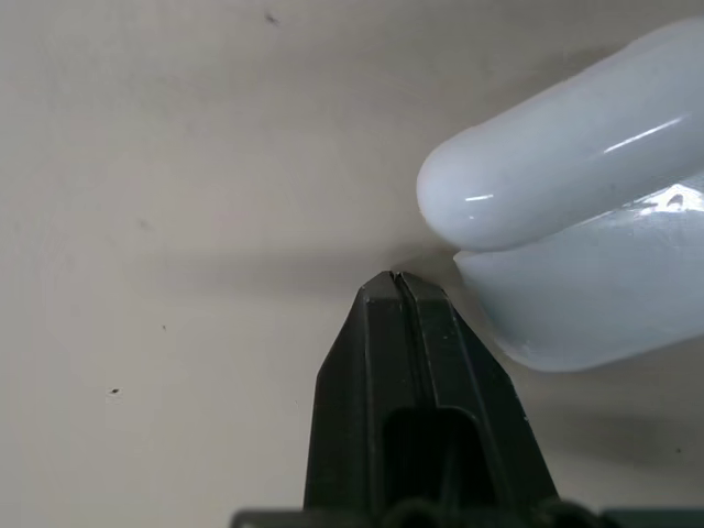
Where along the depth axis is the spot at (565, 282), counting from the camera, in millimeters? Answer in JSON.

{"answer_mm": 77}

Where along the depth axis is the spot at (426, 241), counting from the camera, in millimeters? Answer in JSON.

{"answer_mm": 95}

Where along the depth axis is the spot at (556, 36), counting from the camera, in millimeters? Answer in JSON.

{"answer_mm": 73}

Where along the depth axis is the spot at (539, 273), counting from the camera, in millimeters? Answer in JSON.

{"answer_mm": 77}

